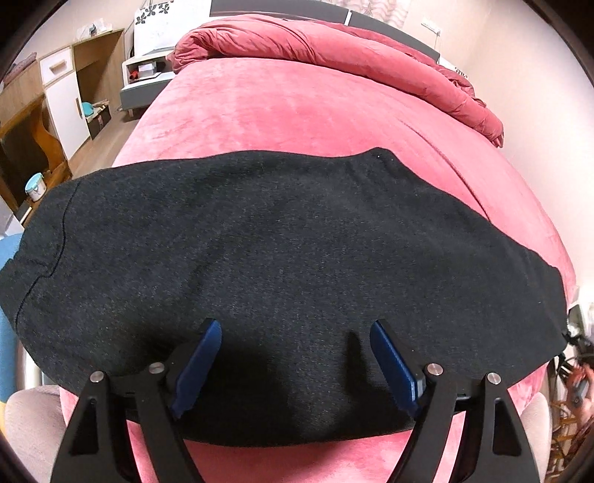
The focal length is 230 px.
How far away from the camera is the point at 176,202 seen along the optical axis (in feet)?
0.448

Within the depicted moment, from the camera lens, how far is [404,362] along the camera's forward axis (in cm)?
7.5

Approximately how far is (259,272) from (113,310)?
9.3 cm

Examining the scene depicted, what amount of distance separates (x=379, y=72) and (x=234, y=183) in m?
0.860

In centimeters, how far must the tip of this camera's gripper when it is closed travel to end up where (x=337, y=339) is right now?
3.1

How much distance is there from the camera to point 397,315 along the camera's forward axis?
0.158m

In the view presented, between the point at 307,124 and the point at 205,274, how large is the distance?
27.0cm

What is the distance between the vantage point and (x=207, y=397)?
0.097m

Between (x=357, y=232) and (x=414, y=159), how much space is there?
0.743ft

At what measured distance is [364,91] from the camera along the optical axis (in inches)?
19.06

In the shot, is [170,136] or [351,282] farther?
[170,136]

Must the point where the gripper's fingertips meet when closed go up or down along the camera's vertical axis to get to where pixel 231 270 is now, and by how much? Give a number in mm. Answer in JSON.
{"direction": "up", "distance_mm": 28}

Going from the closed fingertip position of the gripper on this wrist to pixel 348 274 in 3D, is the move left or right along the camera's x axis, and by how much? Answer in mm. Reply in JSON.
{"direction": "right", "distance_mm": 40}

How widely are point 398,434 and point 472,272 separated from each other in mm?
178

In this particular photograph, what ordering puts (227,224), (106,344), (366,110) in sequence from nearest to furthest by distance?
(106,344) → (227,224) → (366,110)

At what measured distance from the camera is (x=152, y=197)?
0.131 meters

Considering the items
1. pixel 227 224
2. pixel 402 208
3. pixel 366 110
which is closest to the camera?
pixel 227 224

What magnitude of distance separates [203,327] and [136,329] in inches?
1.66

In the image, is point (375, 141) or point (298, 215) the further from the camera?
point (375, 141)

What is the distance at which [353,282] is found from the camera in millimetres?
161

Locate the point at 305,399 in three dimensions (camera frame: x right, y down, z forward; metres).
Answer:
(0.006, 0.076, 0.109)

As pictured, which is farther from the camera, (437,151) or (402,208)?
(437,151)

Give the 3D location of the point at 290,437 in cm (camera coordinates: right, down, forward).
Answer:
(-0.2, 9.7, 9.7)

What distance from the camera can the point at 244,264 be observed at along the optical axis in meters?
0.139

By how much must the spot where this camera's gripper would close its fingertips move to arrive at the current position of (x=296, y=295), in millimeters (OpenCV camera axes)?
(1, -12, 13)

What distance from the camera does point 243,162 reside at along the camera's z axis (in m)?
0.160

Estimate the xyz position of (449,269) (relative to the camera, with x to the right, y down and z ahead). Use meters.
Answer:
(0.153, 0.010, 0.190)
